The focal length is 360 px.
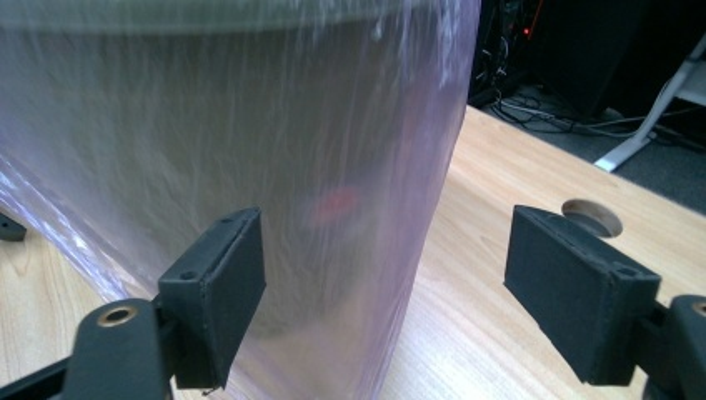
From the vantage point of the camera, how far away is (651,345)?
61 millimetres

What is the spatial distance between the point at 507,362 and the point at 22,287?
1.066 feet

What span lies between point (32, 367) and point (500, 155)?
413 mm

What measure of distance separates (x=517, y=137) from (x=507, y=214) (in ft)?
0.46

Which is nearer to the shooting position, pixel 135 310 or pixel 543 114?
pixel 135 310

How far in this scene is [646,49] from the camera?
4.539ft

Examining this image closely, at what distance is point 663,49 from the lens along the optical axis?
1.43 m

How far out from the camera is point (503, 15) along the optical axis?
1614mm

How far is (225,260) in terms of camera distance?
0.07 m

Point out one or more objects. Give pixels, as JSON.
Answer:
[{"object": "bag-covered wall", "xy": [252, 125]}]

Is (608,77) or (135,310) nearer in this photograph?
(135,310)

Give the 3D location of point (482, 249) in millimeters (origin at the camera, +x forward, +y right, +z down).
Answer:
(288, 104, 38)

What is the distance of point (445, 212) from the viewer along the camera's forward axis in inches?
12.54

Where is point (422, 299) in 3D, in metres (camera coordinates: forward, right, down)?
(0.252, 0.049, 0.068)

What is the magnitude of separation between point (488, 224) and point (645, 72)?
172.3 centimetres

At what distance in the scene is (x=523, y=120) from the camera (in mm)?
1741

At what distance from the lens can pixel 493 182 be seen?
1.154 ft

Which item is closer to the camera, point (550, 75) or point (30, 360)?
point (30, 360)
